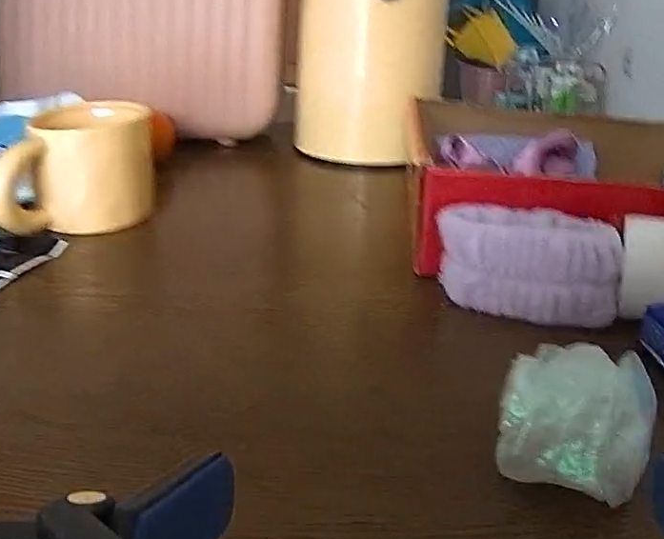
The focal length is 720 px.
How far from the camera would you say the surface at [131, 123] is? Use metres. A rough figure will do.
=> 0.49 metres.
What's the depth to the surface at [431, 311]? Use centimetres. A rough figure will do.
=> 40 centimetres from the camera.
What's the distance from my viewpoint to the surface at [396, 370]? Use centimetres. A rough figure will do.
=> About 35 centimetres from the camera.
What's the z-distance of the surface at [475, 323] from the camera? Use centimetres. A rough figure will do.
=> Roughly 39 centimetres from the viewpoint.
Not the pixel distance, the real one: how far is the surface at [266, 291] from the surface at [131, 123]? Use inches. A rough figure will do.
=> Close to 7 inches.
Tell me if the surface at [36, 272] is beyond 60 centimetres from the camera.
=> no
